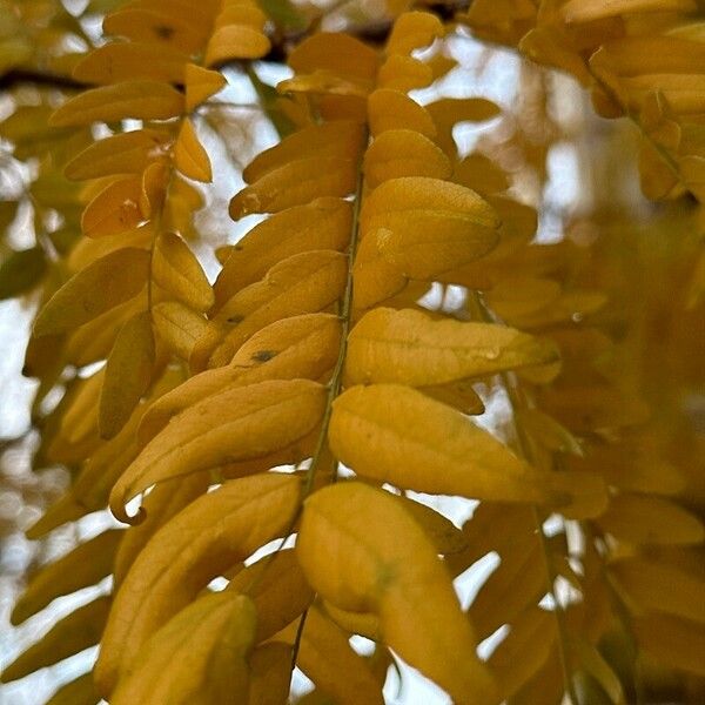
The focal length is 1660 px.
Not the pixel distance, the real one: how far is the leaf stem at (343, 341) from the yellow leaflet at (443, 452)?

48 mm

How much distance separates the camera from the leaf stem at (343, 341)?

249 mm

